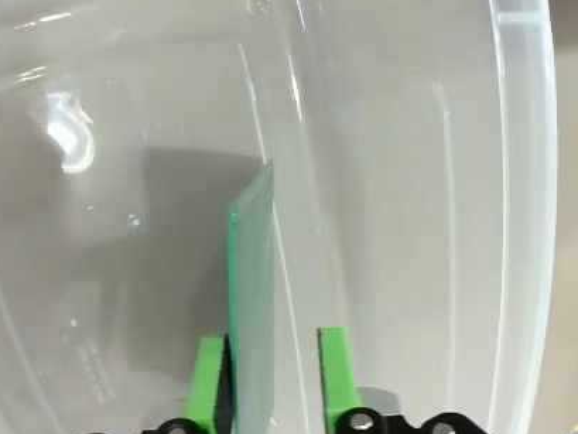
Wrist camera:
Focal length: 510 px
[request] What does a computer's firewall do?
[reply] Blocks unwanted network traffic
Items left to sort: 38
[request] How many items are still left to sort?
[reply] 38 items
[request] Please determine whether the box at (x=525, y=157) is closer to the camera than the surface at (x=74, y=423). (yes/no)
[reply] Yes
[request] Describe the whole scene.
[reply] A gripper with bright green and black fingers reaches into a clear plastic container. A thin, see-through panel with a green tint stands upright beside the left finger. Light reflects off the plastic, and the panel casts a soft shadow to its left.
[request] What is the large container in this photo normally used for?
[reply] Storing or holding things
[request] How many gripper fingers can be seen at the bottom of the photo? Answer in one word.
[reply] Two
